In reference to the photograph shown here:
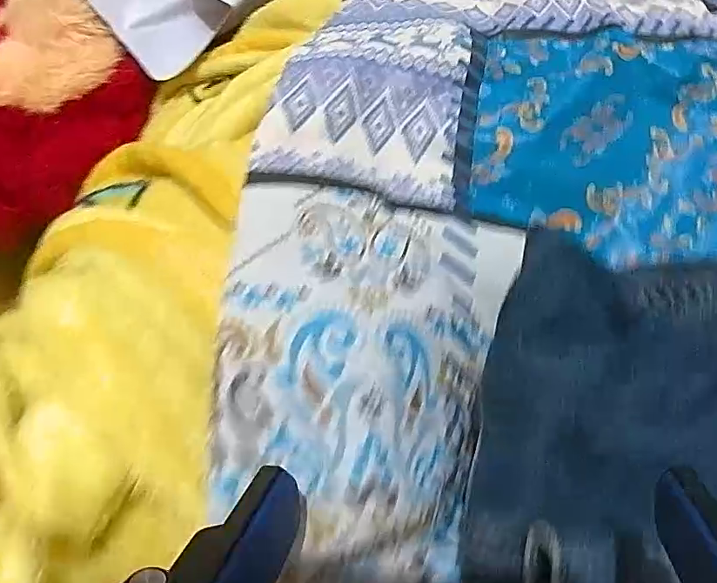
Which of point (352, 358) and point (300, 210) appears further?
point (300, 210)

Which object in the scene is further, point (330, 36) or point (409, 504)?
point (330, 36)

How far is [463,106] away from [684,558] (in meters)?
0.195

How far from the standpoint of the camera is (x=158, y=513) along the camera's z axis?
0.433 ft

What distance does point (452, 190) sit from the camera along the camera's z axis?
211 mm

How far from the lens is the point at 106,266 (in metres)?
0.172

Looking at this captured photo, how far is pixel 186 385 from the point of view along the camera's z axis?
0.466ft

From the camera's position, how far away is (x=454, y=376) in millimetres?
172

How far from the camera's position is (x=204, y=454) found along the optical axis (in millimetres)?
131

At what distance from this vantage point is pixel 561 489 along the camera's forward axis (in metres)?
0.132

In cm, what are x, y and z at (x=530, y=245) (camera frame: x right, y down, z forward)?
(5.1, -1.4, 15.4)

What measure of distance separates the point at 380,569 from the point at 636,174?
0.192 metres

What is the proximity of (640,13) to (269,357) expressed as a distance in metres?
0.258

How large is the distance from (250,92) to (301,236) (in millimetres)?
112

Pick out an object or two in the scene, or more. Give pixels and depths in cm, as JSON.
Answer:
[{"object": "patchwork bedspread", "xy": [562, 156], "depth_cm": 21.2}, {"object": "yellow blanket", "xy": [66, 399], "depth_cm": 14.1}]

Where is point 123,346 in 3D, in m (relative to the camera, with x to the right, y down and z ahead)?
(-0.072, 0.015, 0.150)

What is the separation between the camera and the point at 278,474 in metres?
0.105
